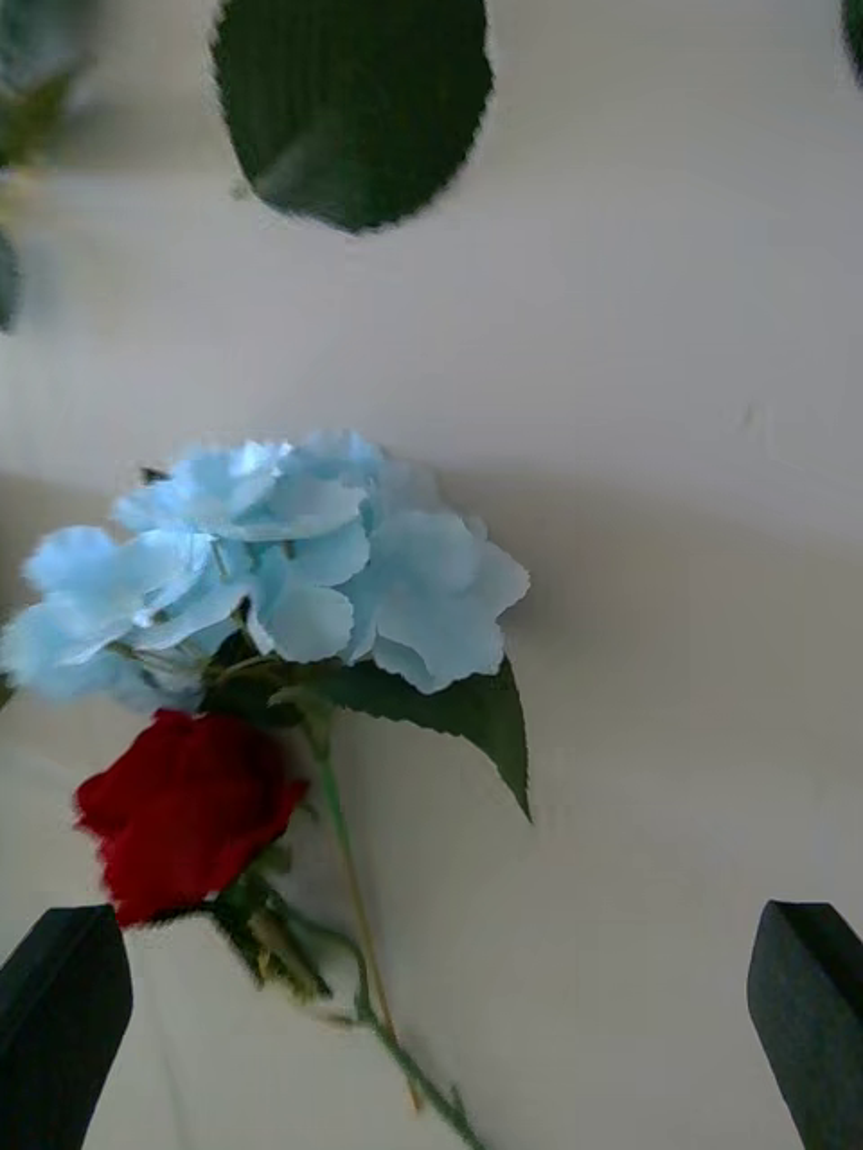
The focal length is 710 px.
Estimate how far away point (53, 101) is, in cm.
27.9
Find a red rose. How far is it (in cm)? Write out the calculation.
Position in the image: (184, 809)
Endpoints: (122, 755), (237, 874)
Span in the image = sqrt((237 - 122)**2 + (874 - 755)**2) = 165 px
Physical span ~ 5.7 cm
Depth = focal length * physical span / span in the image = 710 * 5.7 / 165 = 24.5 cm
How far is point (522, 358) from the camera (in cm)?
24.6
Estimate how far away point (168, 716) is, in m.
0.25
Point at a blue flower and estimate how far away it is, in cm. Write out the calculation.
Position in the image: (430, 601)
Endpoints: (400, 675), (465, 523)
Span in the image = sqrt((465 - 400)**2 + (675 - 523)**2) = 165 px
Physical span ~ 4.9 cm
Depth = focal length * physical span / span in the image = 710 * 4.9 / 165 = 21.1 cm
